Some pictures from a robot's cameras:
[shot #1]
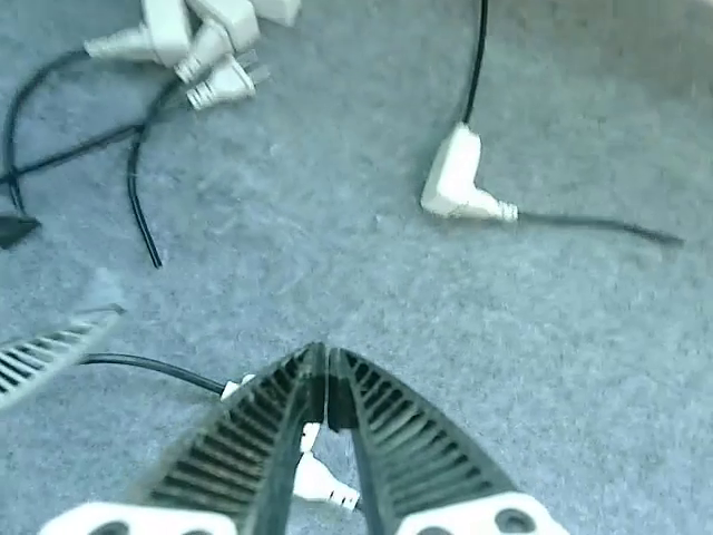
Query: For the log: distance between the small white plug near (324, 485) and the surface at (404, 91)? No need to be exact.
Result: Roughly 25 centimetres in a straight line.
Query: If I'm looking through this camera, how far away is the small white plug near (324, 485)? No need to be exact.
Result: Approximately 28 centimetres.
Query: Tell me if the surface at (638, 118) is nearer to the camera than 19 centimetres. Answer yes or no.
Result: no
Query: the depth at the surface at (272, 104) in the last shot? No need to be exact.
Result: Estimated at 31 centimetres.
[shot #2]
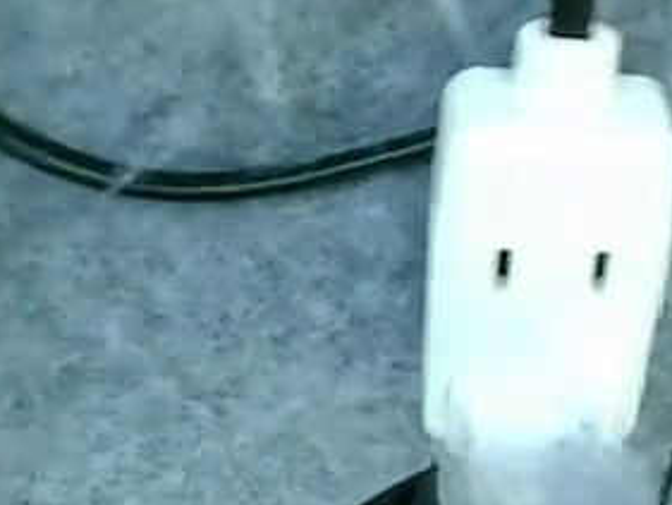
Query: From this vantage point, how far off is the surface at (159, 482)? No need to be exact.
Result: Roughly 18 centimetres from the viewpoint.
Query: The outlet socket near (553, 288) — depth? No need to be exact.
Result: Around 14 centimetres.
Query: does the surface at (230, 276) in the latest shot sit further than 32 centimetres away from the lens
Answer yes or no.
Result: no
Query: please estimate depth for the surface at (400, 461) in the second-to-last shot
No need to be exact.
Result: Approximately 9 centimetres.
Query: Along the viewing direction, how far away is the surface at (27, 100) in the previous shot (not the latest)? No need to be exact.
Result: About 29 centimetres.
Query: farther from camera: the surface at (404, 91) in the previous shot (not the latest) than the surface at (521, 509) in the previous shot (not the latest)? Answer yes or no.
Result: yes
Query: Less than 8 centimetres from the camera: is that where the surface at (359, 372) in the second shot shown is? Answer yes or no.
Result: no
